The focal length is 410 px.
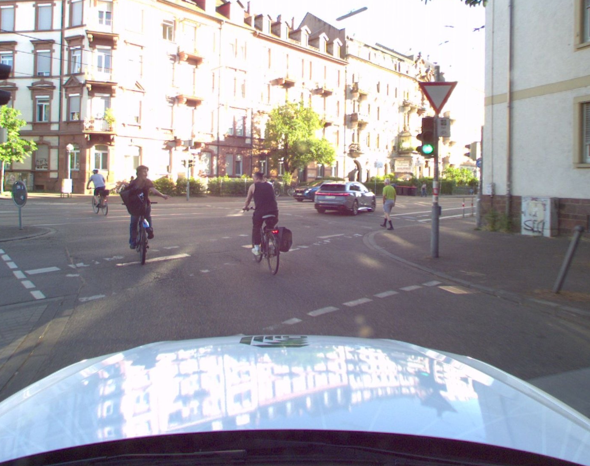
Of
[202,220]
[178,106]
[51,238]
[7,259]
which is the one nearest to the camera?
[7,259]

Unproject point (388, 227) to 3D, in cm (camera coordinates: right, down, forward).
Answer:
(332, -25, 1517)

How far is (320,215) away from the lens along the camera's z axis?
18.2m

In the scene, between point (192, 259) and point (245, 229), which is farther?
point (245, 229)

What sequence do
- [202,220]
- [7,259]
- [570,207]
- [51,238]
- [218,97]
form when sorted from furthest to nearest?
[218,97] → [202,220] → [570,207] → [51,238] → [7,259]

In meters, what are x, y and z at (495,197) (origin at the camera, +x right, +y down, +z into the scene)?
(6.09, -1.12, 13.03)

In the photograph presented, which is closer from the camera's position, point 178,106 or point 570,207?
point 570,207

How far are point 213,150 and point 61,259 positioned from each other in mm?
30038

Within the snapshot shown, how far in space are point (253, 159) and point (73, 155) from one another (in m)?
16.1

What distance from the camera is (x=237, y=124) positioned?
38.0 meters

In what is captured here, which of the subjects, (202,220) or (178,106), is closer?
(202,220)

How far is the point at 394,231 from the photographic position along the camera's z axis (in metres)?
14.0

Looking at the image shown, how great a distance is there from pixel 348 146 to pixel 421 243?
40.6 m

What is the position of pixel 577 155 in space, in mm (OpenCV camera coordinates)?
(7141, -1991, 10829)

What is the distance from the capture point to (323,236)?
1214 cm

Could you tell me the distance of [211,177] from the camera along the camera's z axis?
120 feet

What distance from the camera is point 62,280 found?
6.19 m

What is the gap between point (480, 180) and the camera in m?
13.6

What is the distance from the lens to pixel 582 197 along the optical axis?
35.5 ft

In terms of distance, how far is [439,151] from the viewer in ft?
222

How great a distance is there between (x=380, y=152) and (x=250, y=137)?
22.8 metres

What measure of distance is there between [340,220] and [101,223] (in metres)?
8.90

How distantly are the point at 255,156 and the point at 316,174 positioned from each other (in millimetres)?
9261
